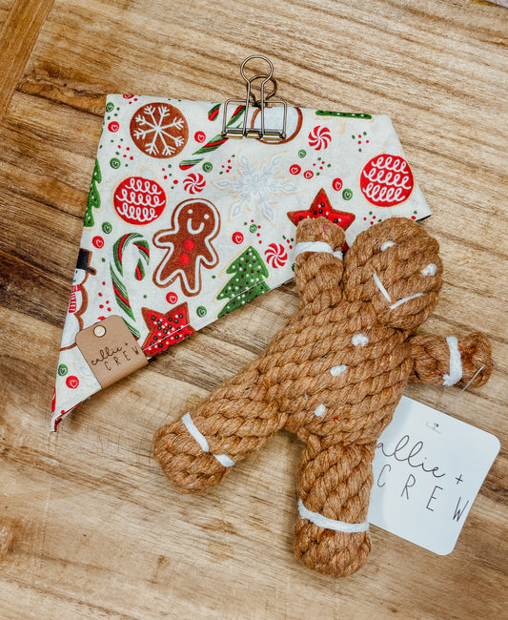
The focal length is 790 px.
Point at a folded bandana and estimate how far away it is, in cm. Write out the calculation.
Pixel: (212, 215)
Edge pixels: (71, 295), (389, 120)
Size in the image = √((389 - 71)² + (295 - 120)²) = 363 px
Real size ≈ 20.4 cm
Distance from the camera = focal length × real size / size in the image = 790 × 20.4 / 363 = 44.4 cm
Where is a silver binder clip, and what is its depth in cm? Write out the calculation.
Pixel: (256, 105)
Edge pixels: (252, 136), (262, 56)
Size in the image = √((262 - 252)² + (136 - 56)²) = 81 px
Real size ≈ 4.6 cm
Distance from the camera = focal length × real size / size in the image = 790 × 4.6 / 81 = 44.9 cm
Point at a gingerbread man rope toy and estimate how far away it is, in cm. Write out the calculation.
Pixel: (332, 381)
Edge pixels: (294, 549), (423, 229)
Size in the image = √((423 - 294)² + (549 - 229)²) = 345 px
Real size ≈ 17.4 cm
Distance from the camera = focal length × real size / size in the image = 790 × 17.4 / 345 = 39.8 cm
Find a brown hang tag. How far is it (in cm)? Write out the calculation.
Pixel: (111, 350)
Edge pixels: (91, 326), (130, 373)
Size in the image = √((130 - 91)² + (373 - 326)²) = 61 px
Real size ≈ 3.3 cm
Distance from the camera = focal length × real size / size in the image = 790 × 3.3 / 61 = 42.7 cm
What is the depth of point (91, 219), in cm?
44.3
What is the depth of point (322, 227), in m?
0.413
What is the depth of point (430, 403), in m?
0.437
